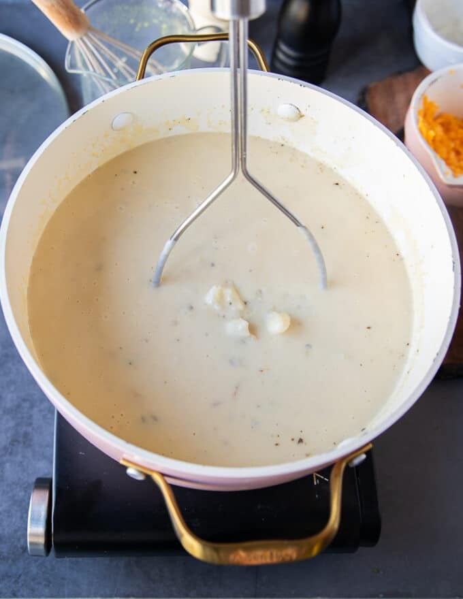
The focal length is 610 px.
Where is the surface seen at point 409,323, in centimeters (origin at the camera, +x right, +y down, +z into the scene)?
(19, 3, 66)

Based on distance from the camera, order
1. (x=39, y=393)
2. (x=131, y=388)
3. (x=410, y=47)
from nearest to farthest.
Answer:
(x=131, y=388)
(x=39, y=393)
(x=410, y=47)

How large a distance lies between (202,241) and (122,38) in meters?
0.36

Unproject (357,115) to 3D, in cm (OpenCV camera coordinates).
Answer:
(13, -20, 65)

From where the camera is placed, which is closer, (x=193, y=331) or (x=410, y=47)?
(x=193, y=331)

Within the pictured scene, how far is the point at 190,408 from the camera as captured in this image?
599 millimetres

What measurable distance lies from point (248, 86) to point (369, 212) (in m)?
0.20

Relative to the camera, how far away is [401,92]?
34.4 inches

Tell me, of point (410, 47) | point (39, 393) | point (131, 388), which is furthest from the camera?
point (410, 47)

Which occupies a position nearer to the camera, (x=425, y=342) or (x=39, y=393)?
(x=425, y=342)

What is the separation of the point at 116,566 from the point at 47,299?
30 cm

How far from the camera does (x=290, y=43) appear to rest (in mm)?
847

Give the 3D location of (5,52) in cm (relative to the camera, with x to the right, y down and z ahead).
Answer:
(-33, -36, 90)

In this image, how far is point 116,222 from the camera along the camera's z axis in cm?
70

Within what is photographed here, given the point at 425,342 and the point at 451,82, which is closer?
the point at 425,342

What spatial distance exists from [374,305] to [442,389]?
18 centimetres

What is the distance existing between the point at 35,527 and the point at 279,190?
44cm

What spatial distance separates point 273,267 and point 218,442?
0.20 m

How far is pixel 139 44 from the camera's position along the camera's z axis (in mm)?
857

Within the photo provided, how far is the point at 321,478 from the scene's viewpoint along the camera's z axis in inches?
23.9

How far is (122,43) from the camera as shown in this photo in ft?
2.55

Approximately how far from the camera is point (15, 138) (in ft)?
2.82

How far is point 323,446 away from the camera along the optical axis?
0.59 metres
